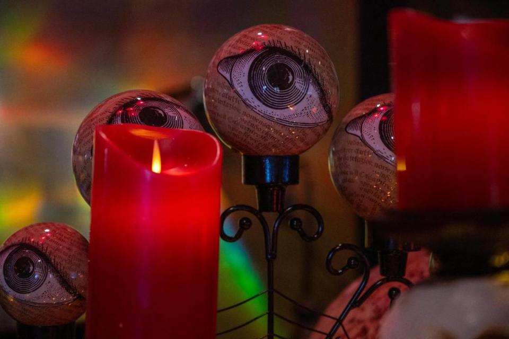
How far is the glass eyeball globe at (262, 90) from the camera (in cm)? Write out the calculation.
Endpoints: (203, 90), (338, 90)
Real size ≈ 11.4 cm
Size in the image = 338 - 203 = 135 px
Focal length ≈ 1940 px
Distance = focal length * real size / size in the image = 1940 * 11.4 / 135 = 163.8 cm
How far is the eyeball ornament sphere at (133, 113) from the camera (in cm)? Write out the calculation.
Endpoints: (77, 189), (192, 114)
Real size ≈ 11.7 cm
Size in the image = sqrt((192 - 77)^2 + (189 - 114)^2) = 137 px
Distance = focal length * real size / size in the image = 1940 * 11.7 / 137 = 165.7 cm
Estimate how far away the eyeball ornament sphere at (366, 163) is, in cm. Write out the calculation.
Endpoints: (363, 100), (367, 218)
Real size ≈ 10.0 cm
Size in the image = sqrt((367 - 363)^2 + (218 - 100)^2) = 118 px
Distance = focal length * real size / size in the image = 1940 * 10.0 / 118 = 164.4 cm
